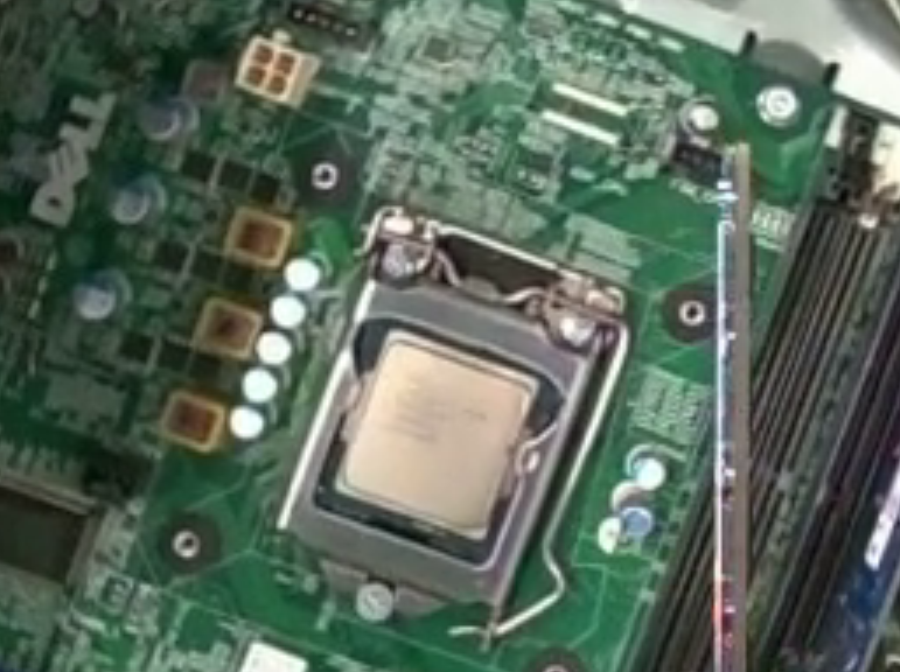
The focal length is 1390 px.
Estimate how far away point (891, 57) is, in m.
0.279
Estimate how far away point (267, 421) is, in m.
0.262
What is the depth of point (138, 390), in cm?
26.4
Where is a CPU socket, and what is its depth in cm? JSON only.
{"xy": [471, 379], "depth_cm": 26.0}
